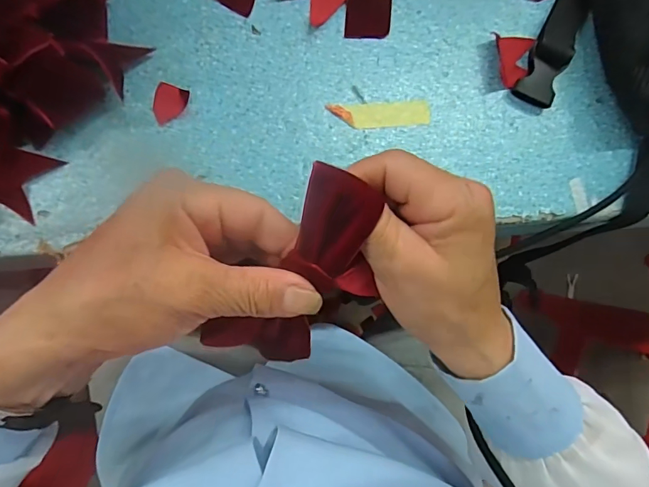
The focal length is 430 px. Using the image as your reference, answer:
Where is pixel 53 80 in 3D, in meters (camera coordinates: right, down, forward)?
(-0.162, -0.098, 0.257)

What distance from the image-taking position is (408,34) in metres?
0.31

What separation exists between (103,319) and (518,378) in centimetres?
18.8

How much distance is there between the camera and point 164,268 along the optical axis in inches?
6.56

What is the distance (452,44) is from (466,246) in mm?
198

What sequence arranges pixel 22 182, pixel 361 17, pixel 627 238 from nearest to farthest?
pixel 22 182, pixel 361 17, pixel 627 238

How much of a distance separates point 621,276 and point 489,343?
3.830 feet

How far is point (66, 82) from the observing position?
10.30 inches

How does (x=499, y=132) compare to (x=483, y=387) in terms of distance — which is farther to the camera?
(x=499, y=132)

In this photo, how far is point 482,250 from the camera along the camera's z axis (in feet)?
0.62

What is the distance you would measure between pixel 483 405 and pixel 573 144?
0.21 metres

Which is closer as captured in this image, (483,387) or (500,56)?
(483,387)

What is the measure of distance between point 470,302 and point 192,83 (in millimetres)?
228

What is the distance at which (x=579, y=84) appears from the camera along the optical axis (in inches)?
12.63

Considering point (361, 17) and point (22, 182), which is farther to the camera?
point (361, 17)

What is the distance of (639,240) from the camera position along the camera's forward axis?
1108 mm

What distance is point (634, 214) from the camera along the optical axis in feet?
1.04

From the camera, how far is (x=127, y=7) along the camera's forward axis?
291 millimetres

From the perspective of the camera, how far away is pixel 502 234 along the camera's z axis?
31.4cm

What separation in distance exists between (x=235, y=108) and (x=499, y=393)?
23.7 cm

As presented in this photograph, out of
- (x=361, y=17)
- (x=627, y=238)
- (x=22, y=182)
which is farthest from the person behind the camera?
(x=627, y=238)

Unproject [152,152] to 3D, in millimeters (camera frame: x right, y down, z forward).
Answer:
(-115, -61, 286)

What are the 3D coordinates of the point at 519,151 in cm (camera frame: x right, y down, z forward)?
(14.2, -6.7, 31.3)
